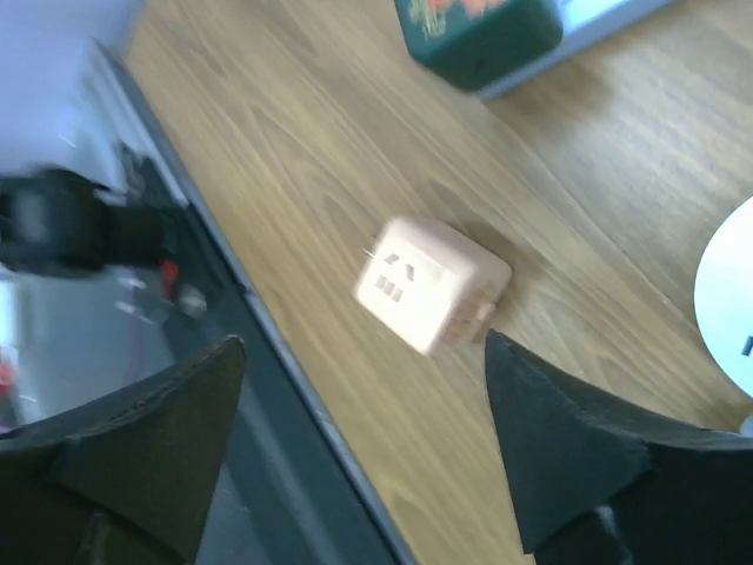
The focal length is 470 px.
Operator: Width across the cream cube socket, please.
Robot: Something like 0.076 metres.
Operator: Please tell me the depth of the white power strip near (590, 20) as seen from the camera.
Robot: Roughly 0.213 metres.
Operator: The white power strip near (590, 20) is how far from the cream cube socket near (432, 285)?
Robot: They're about 0.143 metres apart.
